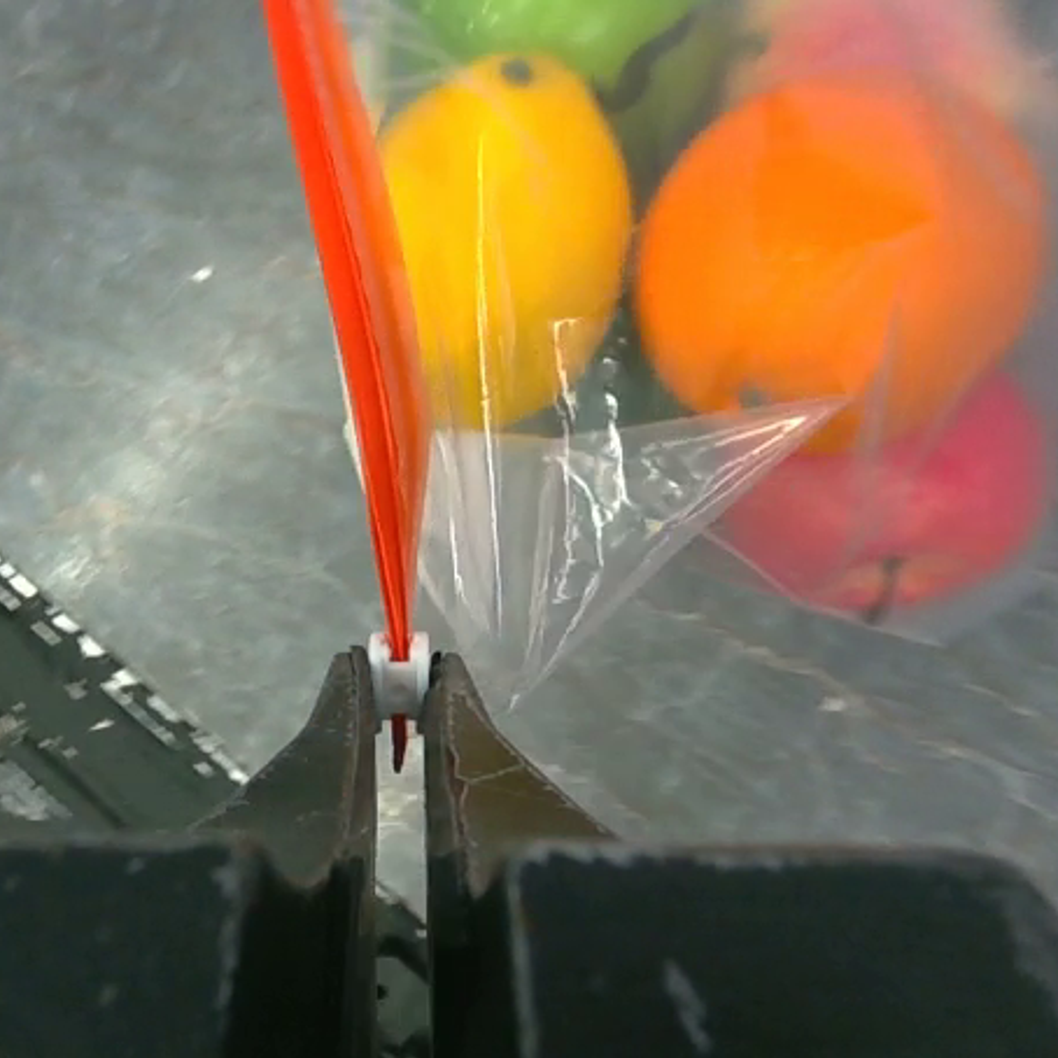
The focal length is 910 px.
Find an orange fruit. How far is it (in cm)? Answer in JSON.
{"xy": [844, 243], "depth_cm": 25.5}
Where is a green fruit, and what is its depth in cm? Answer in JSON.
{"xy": [653, 57], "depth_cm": 27.4}
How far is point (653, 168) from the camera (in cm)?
27.1
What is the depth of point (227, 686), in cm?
32.0
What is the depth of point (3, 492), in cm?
32.1
